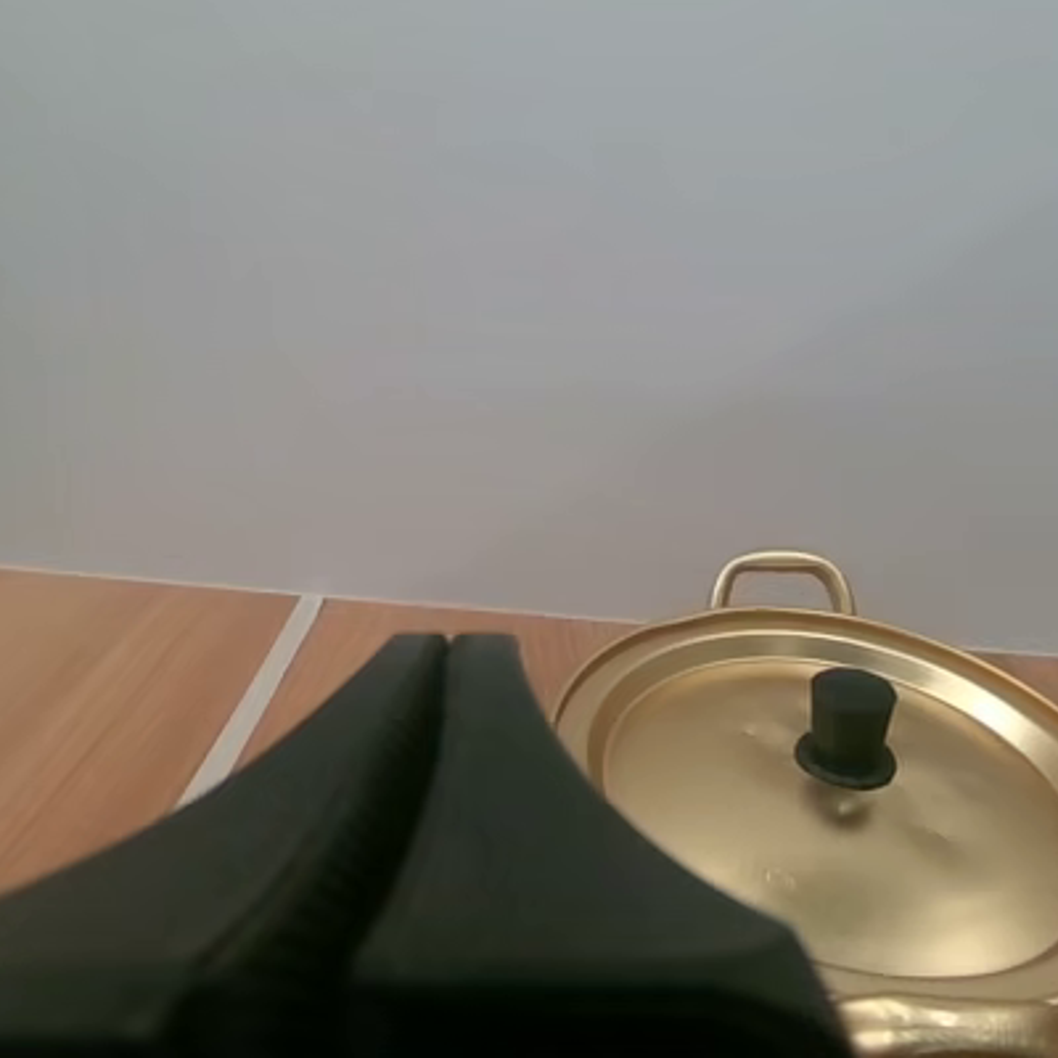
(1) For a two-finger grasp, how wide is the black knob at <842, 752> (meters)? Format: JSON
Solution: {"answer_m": 0.020}
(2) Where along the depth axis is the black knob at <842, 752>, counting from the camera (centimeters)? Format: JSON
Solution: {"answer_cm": 28.2}
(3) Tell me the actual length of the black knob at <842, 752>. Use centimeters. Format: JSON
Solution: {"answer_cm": 3.1}
